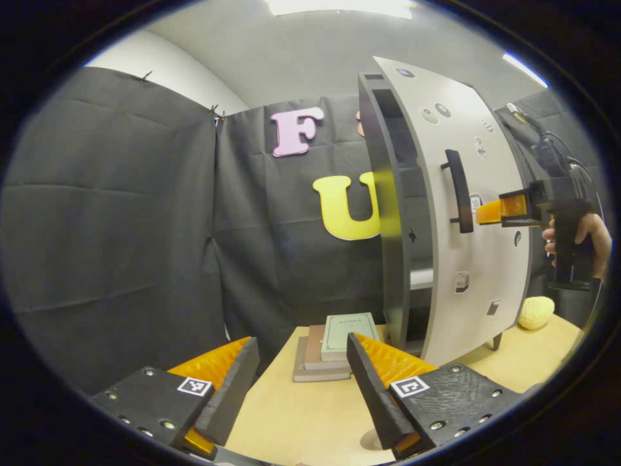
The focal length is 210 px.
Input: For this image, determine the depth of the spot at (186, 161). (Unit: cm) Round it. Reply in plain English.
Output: Roughly 81 cm from the viewpoint.
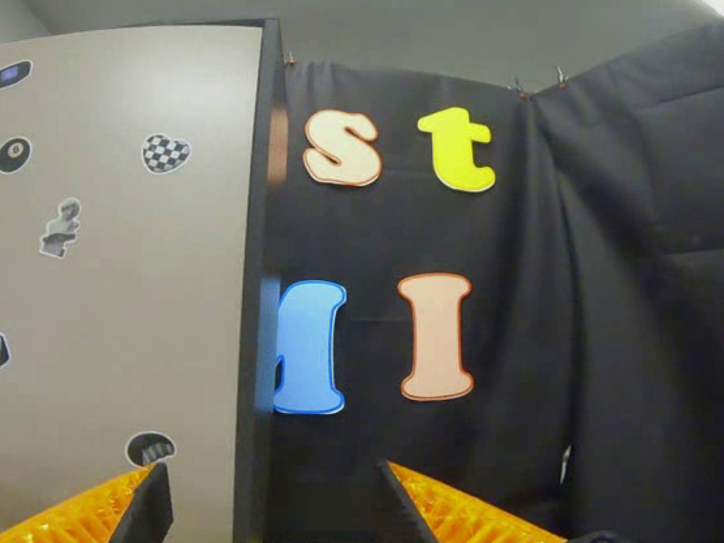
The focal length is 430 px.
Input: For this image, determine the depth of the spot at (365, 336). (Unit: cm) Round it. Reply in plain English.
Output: Roughly 86 cm from the viewpoint.
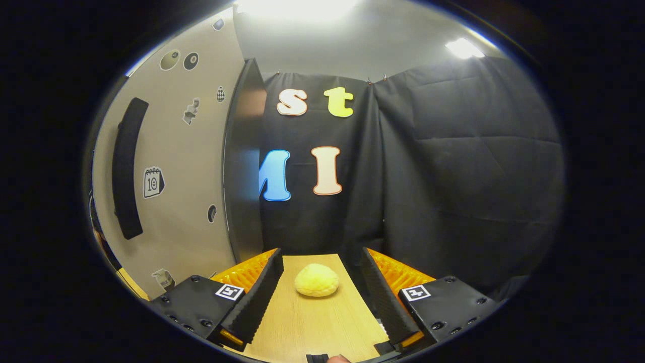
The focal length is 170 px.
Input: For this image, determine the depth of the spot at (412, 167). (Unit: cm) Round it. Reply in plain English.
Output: Roughly 69 cm from the viewpoint.
